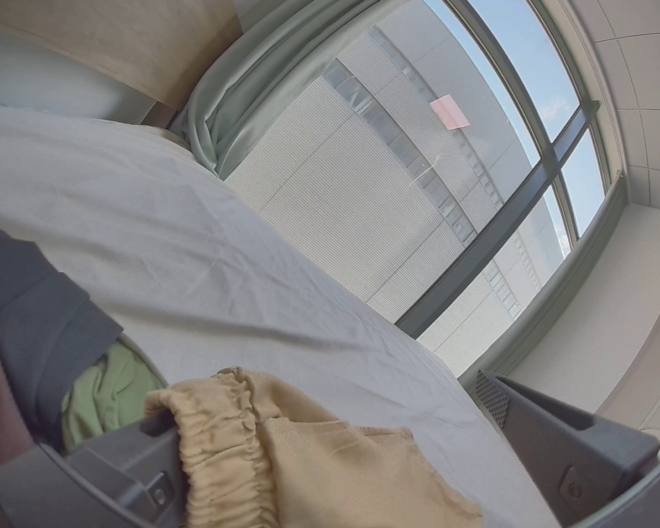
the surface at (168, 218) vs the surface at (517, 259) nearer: surface at (168, 218)
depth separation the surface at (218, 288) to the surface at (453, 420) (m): 0.260
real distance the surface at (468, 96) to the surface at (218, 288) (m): 1.545
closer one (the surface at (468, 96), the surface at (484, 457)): surface at (484, 457)
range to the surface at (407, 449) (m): 0.333
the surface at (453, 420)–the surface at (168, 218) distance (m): 0.936
